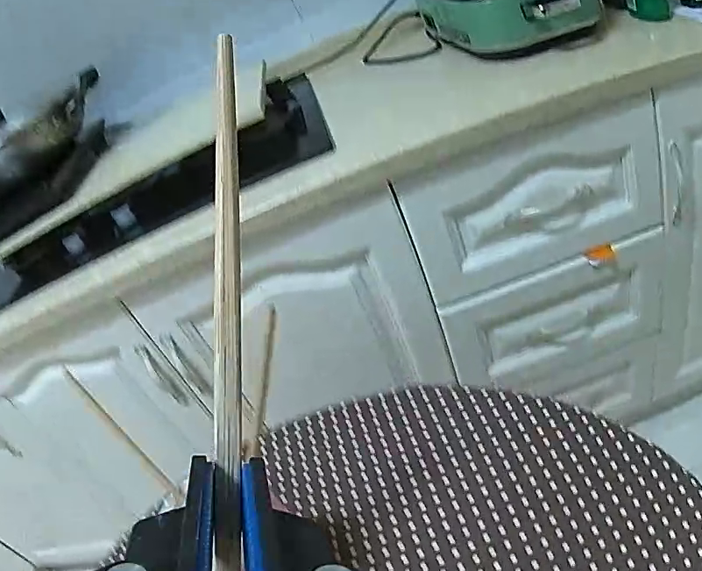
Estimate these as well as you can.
### Give me the range from the camera to pixel (358, 361).
32.7 inches

### Give me the range from the camera to pixel (651, 237).
29.9 inches

### Give me the range from the camera to pixel (345, 227).
27.2 inches

### Give me the range from the camera to pixel (503, 100).
25.5 inches

### Give me the range from the camera to pixel (69, 552).
44.5 inches

